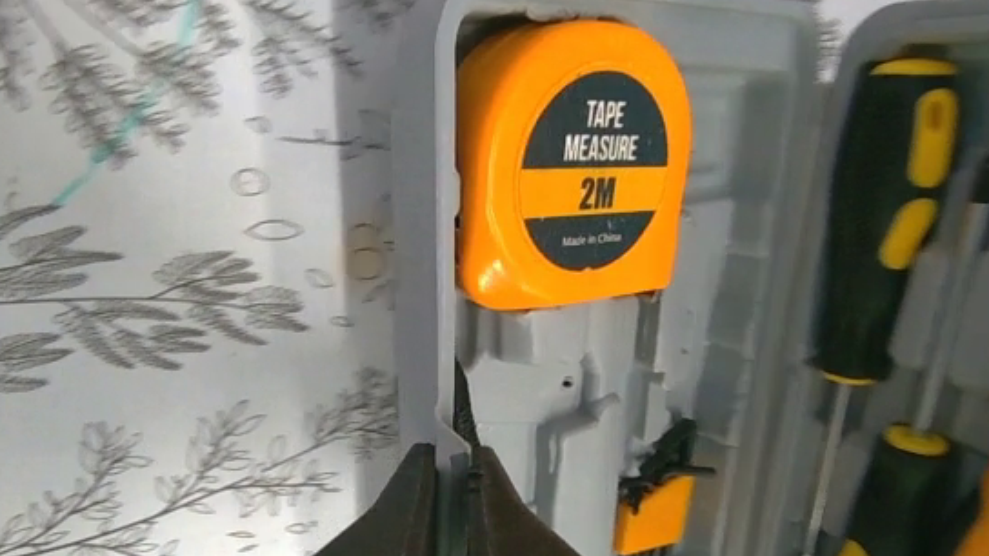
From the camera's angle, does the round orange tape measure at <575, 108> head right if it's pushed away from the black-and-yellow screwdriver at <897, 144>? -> no
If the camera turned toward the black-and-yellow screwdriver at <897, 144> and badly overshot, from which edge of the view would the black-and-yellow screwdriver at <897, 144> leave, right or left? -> left
